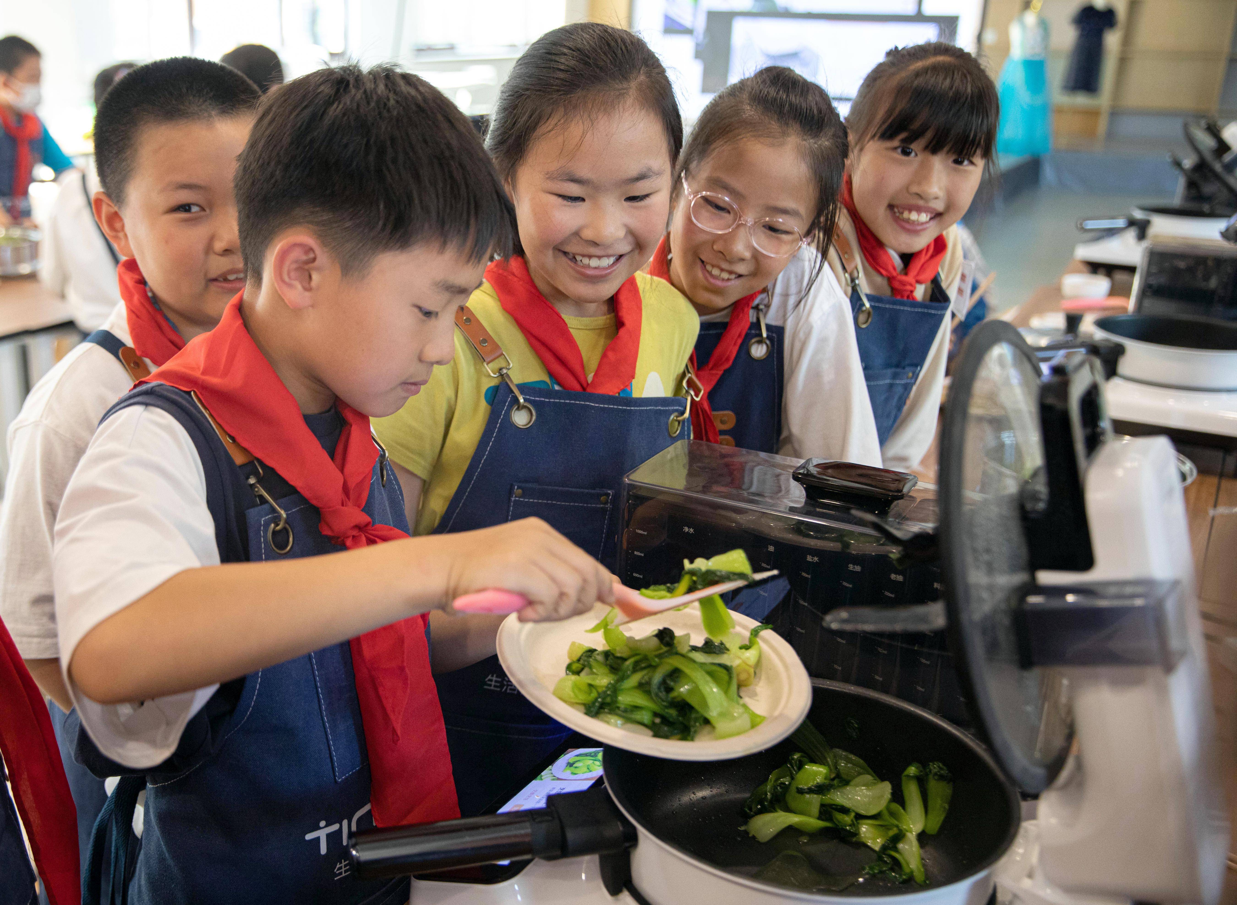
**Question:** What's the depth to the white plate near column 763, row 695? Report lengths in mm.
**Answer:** 900 mm.

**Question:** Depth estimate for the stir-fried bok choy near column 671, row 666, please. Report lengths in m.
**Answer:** 0.886 m.

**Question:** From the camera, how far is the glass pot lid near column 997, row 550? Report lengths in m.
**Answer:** 0.682 m.

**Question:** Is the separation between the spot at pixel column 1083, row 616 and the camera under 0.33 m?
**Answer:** No.

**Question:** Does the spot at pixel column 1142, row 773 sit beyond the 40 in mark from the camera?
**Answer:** No.

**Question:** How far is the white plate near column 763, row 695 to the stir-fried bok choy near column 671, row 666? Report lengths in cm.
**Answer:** 7.1 cm.

